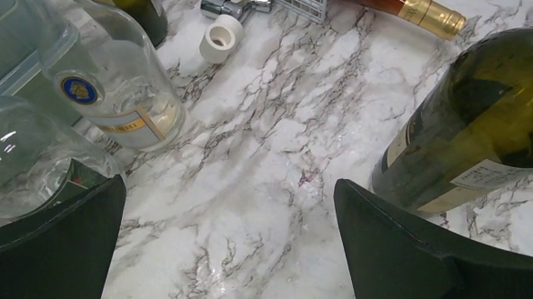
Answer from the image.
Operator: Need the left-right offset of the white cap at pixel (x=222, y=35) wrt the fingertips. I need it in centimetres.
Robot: 1.8 left
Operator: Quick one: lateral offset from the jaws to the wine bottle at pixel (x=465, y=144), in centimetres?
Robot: 12.6 right
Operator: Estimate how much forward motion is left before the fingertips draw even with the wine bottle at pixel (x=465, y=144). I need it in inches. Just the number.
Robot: 1.6
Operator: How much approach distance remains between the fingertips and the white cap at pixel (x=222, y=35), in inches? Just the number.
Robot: 10.5
